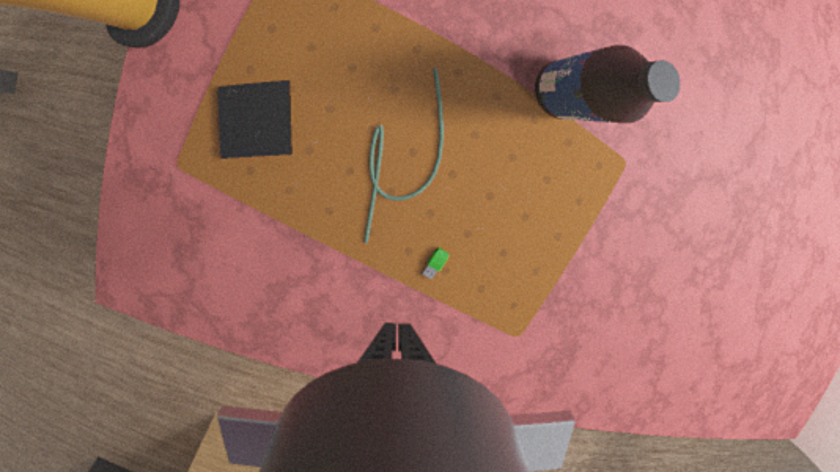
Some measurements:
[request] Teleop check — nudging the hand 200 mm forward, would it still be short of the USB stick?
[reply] Yep.
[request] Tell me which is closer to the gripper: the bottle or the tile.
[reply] My pick is the bottle.
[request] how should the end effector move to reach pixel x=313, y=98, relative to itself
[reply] Pixel x=313, y=98 is 86 mm to the left, 118 mm up and 263 mm forward.
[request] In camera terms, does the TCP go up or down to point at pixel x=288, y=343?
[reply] Camera frame says down.
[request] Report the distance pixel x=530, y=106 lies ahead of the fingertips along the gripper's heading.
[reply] Looks like 274 mm.
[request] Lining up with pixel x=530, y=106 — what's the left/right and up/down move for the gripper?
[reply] Correction is 138 mm to the right and 113 mm up.
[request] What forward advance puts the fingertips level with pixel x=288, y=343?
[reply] Pixel x=288, y=343 is 271 mm ahead.
